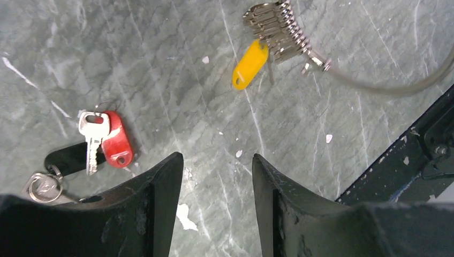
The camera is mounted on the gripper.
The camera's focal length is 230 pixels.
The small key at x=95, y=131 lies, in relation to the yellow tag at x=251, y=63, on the left side of it in the image.
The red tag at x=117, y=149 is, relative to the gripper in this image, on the left.
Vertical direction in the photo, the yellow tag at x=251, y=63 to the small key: down.
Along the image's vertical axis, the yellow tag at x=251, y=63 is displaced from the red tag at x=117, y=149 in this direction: up.
